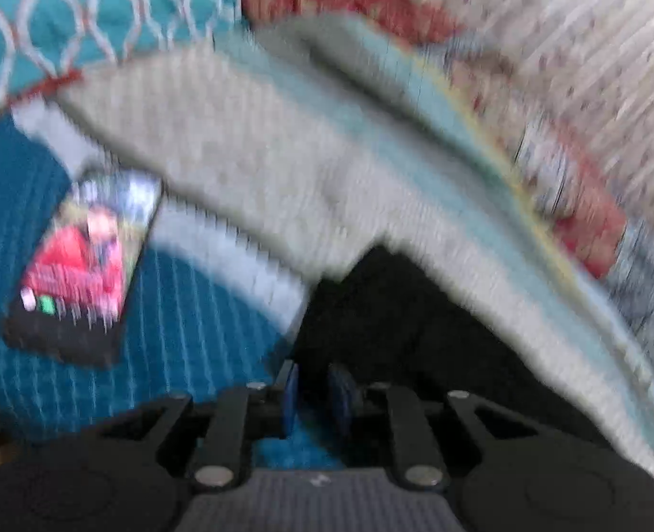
Input: What's the camera depth reading for the cream-patterned blanket at x=272, y=187? Tell me briefly.
Output: Around 30.2 centimetres.
Input: Say which is more distant from the camera: the spot at pixel x=303, y=114 or the spot at pixel x=201, y=156. Tell me briefly.
Output: The more distant is the spot at pixel x=303, y=114.
Input: Give a pixel on a lit phone, and its distance along the optical axis in cm.
Output: x=80, y=269, 17.5 centimetres
Input: Give me the range from the camera to the spot at pixel x=78, y=52. Tell me briefly.
Output: It's 26.8 centimetres away.
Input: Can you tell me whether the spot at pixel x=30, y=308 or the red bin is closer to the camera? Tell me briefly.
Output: I don't see any red bin in this image.
